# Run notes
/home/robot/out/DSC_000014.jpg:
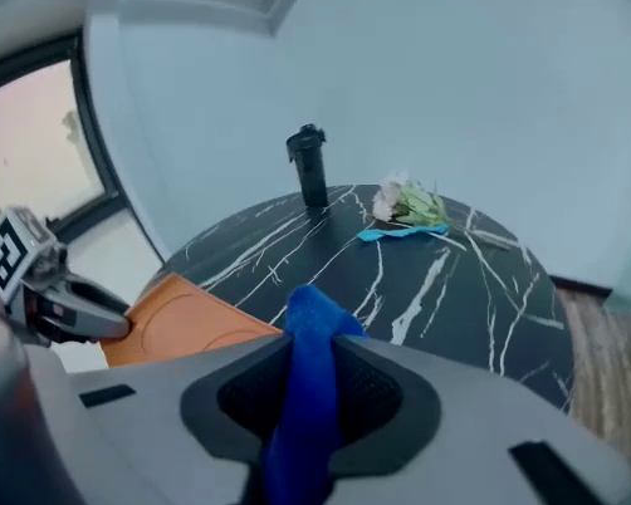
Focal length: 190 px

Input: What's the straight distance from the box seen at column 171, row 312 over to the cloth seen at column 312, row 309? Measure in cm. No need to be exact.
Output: 18 cm.
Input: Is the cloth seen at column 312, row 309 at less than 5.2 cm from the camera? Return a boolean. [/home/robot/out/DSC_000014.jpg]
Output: False
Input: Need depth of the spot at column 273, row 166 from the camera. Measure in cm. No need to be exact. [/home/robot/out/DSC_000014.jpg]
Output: 69 cm.
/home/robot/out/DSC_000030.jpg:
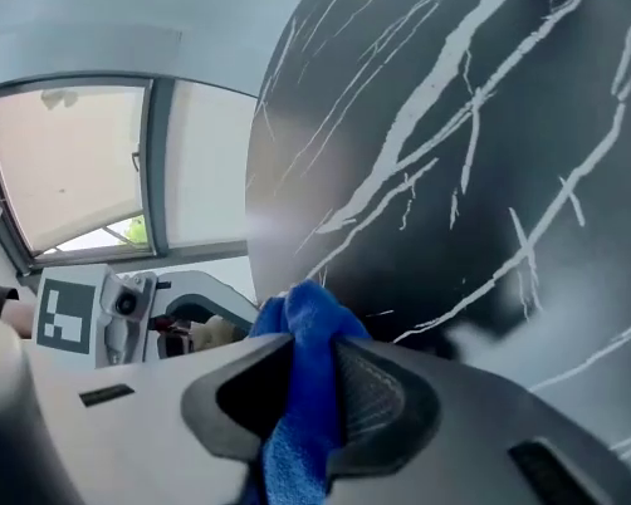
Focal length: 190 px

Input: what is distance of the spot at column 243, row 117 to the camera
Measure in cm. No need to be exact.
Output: 69 cm.
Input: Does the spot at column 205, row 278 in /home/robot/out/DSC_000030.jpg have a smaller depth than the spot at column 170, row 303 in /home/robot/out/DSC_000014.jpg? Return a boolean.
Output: True
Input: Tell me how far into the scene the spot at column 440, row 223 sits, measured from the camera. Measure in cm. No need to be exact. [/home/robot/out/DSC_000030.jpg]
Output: 9 cm.
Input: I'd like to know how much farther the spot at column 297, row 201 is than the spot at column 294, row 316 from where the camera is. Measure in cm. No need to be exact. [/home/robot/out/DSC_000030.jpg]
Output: 8 cm.
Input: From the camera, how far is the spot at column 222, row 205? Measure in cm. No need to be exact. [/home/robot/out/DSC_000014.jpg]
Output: 75 cm.
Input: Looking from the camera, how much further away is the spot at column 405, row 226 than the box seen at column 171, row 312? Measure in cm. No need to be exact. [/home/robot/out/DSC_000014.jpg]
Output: 18 cm.
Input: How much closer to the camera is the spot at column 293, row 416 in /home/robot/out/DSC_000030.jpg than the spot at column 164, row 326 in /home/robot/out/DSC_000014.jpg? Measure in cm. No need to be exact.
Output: 8 cm.
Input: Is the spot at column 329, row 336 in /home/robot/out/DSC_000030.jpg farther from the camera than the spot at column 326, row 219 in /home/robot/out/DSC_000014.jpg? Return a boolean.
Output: False
